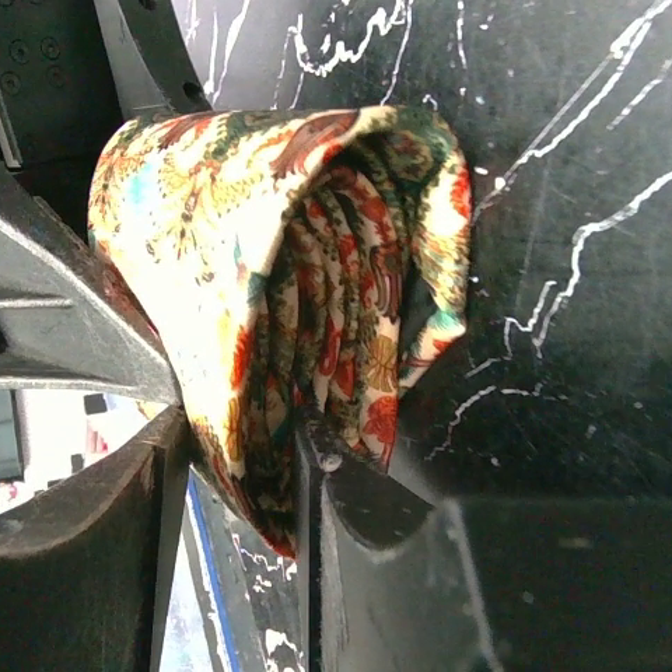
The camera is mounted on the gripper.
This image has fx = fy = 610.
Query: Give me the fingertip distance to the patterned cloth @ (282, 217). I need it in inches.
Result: 2.5
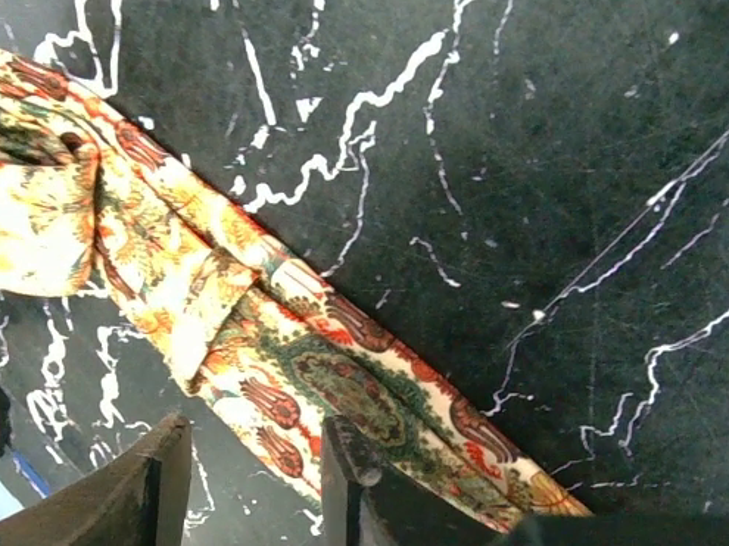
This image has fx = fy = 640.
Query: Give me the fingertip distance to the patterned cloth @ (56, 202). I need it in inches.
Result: 3.3
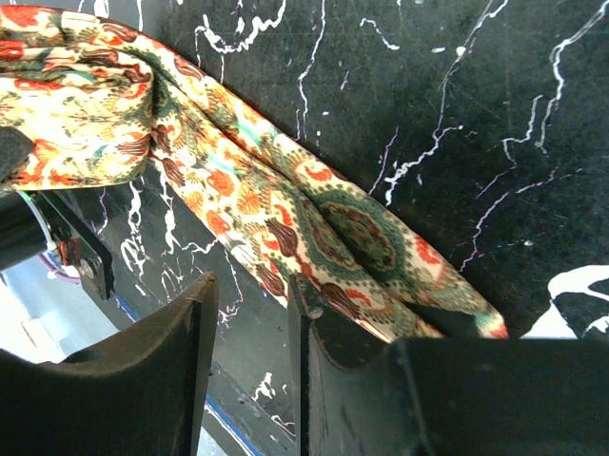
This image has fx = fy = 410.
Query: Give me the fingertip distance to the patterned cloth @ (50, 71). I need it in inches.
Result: 4.2
